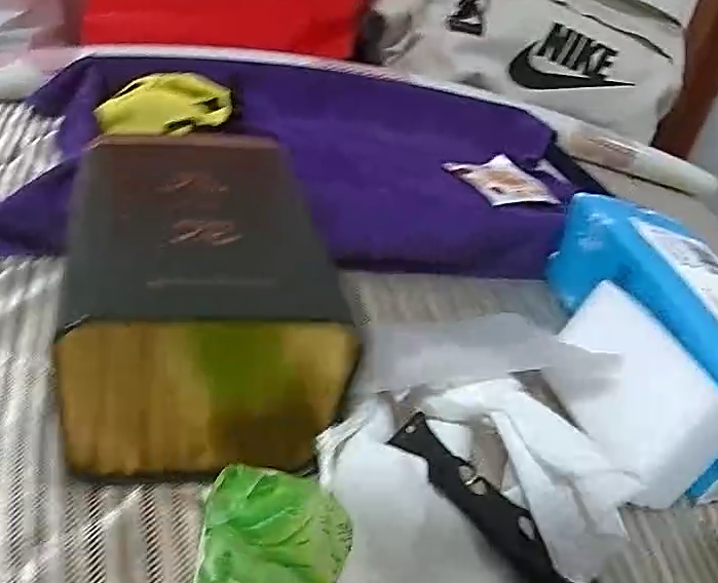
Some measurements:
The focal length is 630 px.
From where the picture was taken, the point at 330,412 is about 0.177 m away.
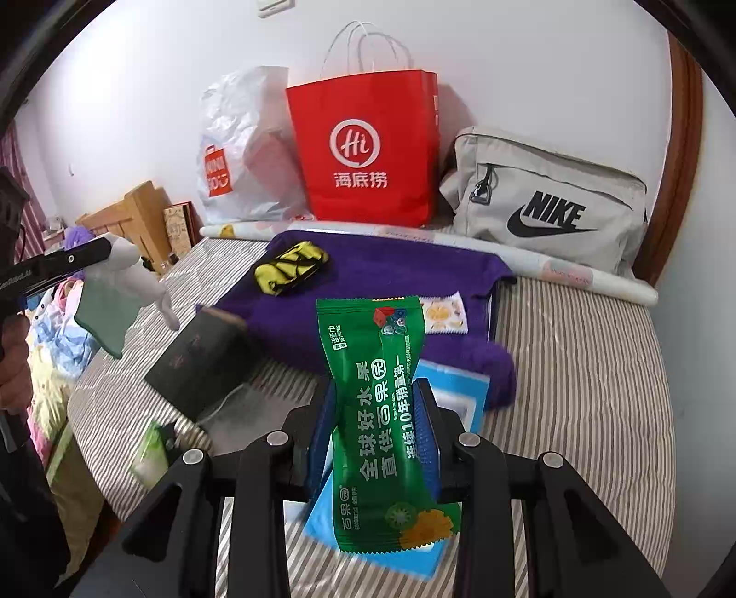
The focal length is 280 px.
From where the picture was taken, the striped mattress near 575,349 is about 0.278 m away.
